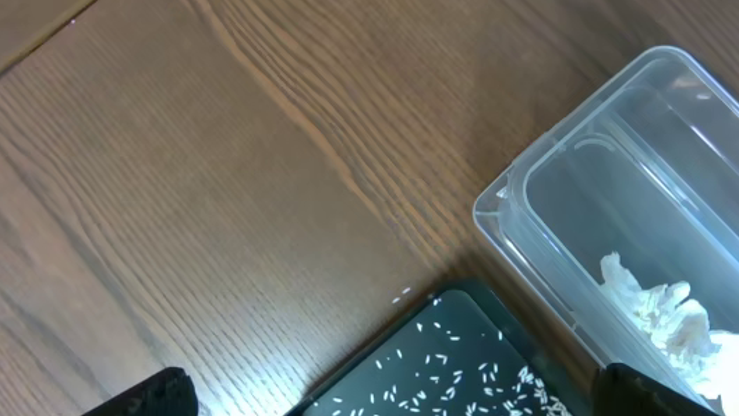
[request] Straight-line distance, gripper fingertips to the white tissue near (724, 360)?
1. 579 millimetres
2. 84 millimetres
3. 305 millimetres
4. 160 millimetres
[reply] 3
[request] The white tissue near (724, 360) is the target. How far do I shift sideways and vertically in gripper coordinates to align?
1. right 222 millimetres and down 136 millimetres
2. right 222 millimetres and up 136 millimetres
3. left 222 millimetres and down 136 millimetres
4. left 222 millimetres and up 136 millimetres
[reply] 1
